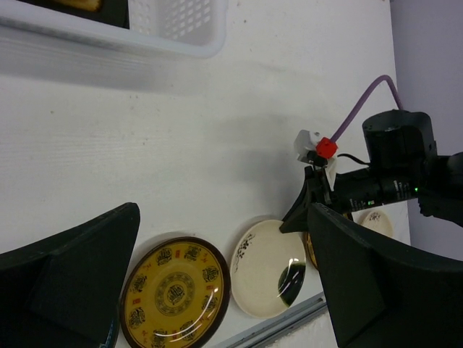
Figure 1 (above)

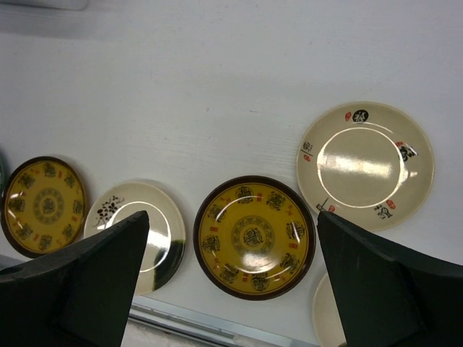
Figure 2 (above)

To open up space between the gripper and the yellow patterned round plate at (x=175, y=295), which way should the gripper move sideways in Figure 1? right
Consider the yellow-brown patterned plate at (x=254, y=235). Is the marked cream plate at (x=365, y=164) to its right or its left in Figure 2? right
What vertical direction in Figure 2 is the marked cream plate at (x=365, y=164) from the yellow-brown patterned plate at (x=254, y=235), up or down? up
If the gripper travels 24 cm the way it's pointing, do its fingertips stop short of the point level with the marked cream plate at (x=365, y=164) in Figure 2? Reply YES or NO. NO
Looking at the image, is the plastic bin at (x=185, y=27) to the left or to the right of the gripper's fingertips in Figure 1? left
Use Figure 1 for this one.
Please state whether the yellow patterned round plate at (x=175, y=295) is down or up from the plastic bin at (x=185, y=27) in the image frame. down
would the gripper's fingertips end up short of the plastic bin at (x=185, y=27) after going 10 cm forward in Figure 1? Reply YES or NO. YES
